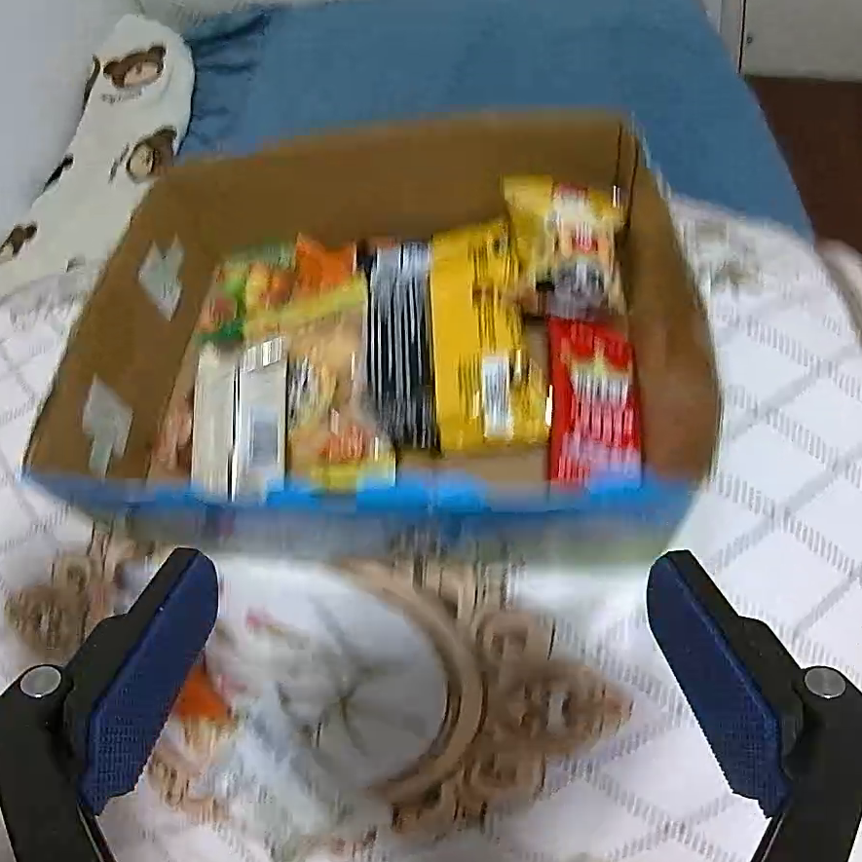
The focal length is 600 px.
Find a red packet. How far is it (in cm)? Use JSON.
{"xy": [593, 439], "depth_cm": 30.6}
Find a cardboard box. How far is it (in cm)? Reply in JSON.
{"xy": [410, 180], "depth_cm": 36.2}
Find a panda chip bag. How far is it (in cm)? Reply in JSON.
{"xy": [567, 229], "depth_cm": 32.7}
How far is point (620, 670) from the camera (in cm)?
25.5
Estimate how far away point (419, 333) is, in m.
0.35
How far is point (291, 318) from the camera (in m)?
0.37
